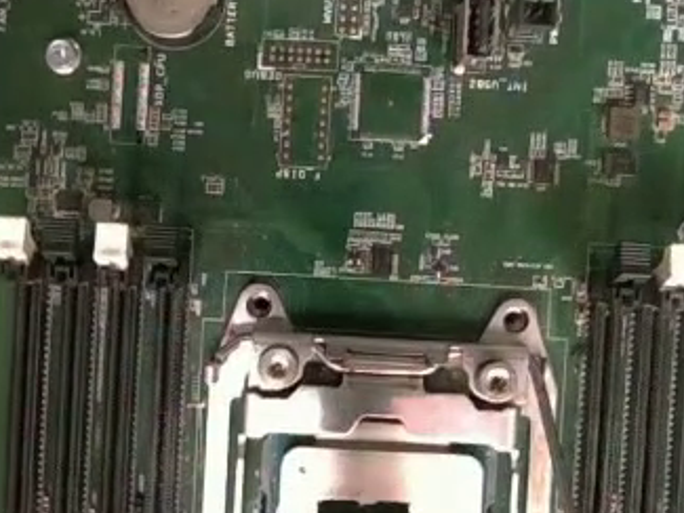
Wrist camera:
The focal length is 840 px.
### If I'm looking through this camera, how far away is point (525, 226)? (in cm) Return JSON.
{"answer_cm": 18.4}

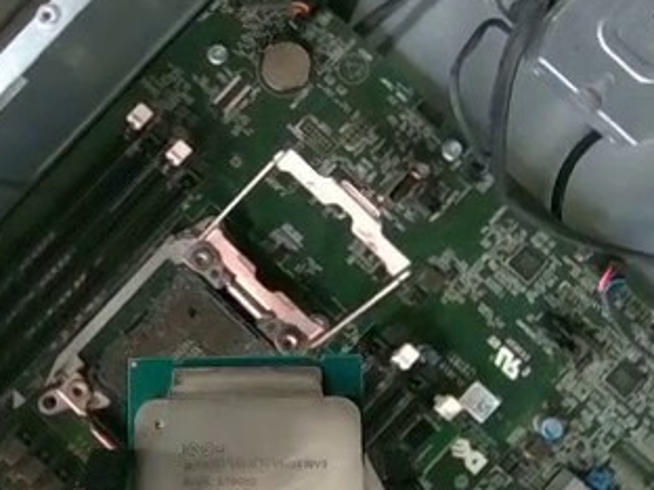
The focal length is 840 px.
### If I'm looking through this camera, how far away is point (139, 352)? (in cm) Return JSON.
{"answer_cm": 32.2}

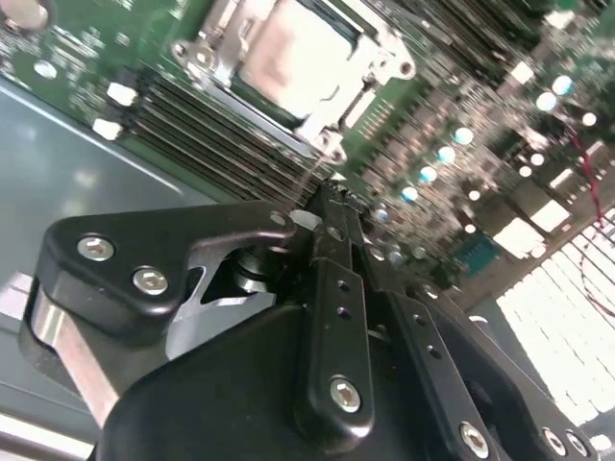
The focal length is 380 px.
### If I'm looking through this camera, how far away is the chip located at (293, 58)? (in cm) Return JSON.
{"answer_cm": 17.8}

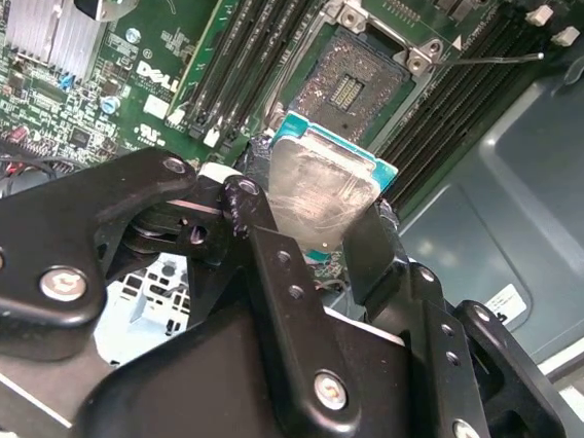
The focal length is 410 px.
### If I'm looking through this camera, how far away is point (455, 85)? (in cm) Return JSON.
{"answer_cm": 24.1}

